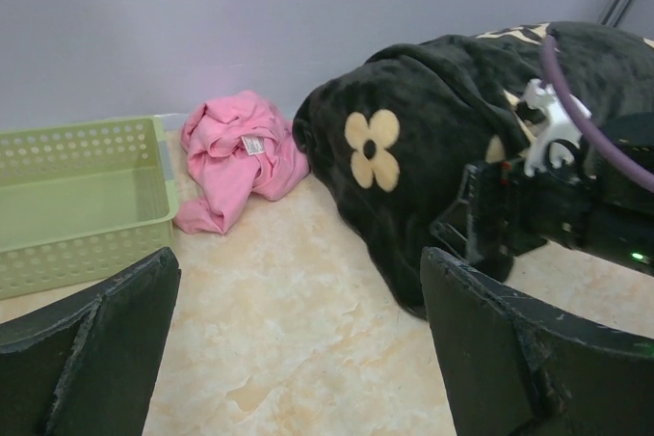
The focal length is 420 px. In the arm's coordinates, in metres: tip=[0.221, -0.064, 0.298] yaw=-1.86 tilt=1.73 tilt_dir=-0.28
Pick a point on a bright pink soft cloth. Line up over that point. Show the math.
Bright pink soft cloth: at (230, 173)
Spot straight below the gripper: below the picture
Error right in the picture ≈ -0.078 m
Error up in the picture ≈ 0.354 m
Picture right, in the arm's axes = (cos(yaw), sin(yaw)) = (cos(-1.86), sin(-1.86)) = (-0.285, -0.958)
Picture up, in the arm's axes = (-sin(yaw), cos(yaw)) = (0.958, -0.285)
Move = error right * picture right + error up * picture up = -0.078 * (-0.285, -0.958) + 0.354 * (0.958, -0.285) = (0.361, -0.026) m
New position = tip + move = (0.221, -0.064) + (0.361, -0.026) = (0.582, -0.090) m
Distance to move = sqrt(0.361^2 + (-0.026)^2) = 0.362 m
Lined up before moving (within 0.02 m)? 0.362 >= 0.02, so no
